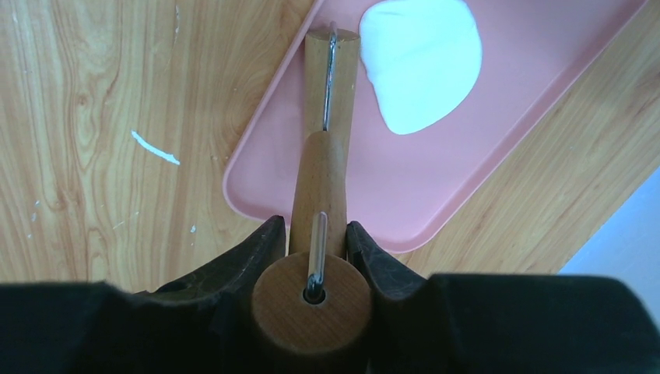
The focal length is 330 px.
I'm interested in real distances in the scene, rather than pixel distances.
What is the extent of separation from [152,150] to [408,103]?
17.7cm

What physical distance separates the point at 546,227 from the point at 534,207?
0.06 metres

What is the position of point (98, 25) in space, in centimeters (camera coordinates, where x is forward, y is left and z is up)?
(16.0, 11.0, 7.7)

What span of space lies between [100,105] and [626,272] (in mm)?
655

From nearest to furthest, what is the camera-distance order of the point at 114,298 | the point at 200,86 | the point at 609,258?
the point at 114,298 → the point at 200,86 → the point at 609,258

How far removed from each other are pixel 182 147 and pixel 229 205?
50 millimetres

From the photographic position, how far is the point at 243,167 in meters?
0.23

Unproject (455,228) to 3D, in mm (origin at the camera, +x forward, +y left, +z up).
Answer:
(367, -142, -48)

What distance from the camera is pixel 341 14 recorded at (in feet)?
0.64

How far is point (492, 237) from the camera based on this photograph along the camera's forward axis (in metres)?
0.40

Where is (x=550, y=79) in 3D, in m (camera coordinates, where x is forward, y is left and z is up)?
(0.273, -0.185, 0.087)

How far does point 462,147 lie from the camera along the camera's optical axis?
0.29 m

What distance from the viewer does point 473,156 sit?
0.989 ft

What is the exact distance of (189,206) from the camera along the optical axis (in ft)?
0.78

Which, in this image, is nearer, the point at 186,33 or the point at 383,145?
the point at 186,33

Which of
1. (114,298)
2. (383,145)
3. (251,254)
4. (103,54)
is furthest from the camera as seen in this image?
(383,145)

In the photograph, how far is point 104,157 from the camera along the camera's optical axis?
198 mm

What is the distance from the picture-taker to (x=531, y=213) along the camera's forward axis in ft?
1.32

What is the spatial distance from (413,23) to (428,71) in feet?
0.12

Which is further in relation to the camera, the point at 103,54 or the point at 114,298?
the point at 103,54

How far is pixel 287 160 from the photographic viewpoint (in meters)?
0.24

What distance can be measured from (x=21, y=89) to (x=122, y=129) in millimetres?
46

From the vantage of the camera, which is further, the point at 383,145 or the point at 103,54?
the point at 383,145
